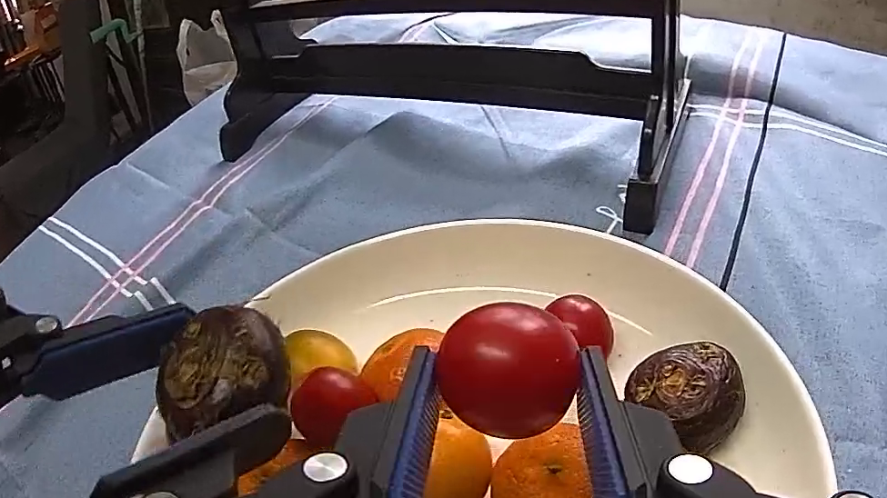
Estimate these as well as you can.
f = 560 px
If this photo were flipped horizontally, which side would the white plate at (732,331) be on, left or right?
left
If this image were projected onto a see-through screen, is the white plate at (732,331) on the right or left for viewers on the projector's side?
right
